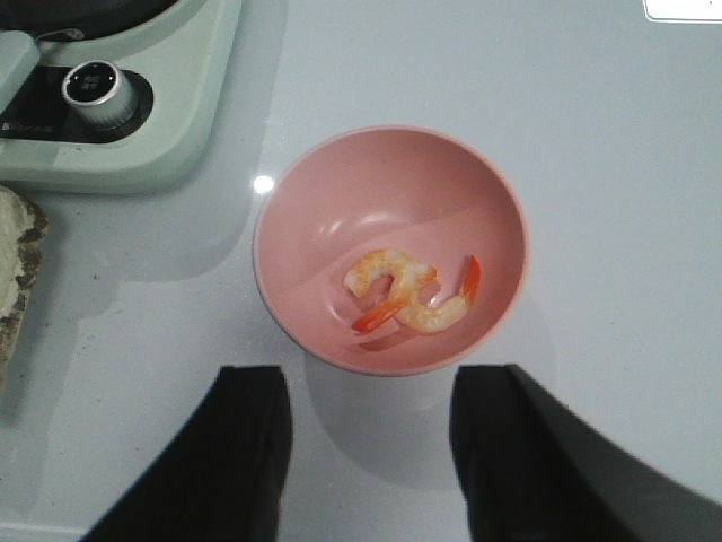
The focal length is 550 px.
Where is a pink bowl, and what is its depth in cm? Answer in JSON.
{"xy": [381, 186], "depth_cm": 31.7}
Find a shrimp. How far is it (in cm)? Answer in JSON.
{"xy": [410, 276], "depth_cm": 30.2}
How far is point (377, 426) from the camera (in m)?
0.292
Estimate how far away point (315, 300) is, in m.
0.305
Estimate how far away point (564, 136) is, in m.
0.359
